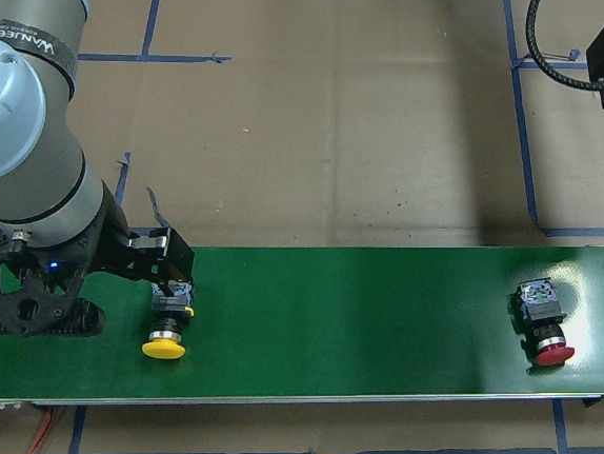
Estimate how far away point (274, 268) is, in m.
0.758
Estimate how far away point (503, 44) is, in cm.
99.9
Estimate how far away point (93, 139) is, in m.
0.901
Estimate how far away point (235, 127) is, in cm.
91.4
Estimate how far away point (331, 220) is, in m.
0.860
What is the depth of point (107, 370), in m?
0.700
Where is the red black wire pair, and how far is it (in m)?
(49, 413), 0.733 m
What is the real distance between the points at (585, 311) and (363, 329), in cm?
22.8
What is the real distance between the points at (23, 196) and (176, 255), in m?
0.176
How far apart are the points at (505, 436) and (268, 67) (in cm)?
52.6
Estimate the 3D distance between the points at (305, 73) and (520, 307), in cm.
40.9
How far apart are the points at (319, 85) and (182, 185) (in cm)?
21.2
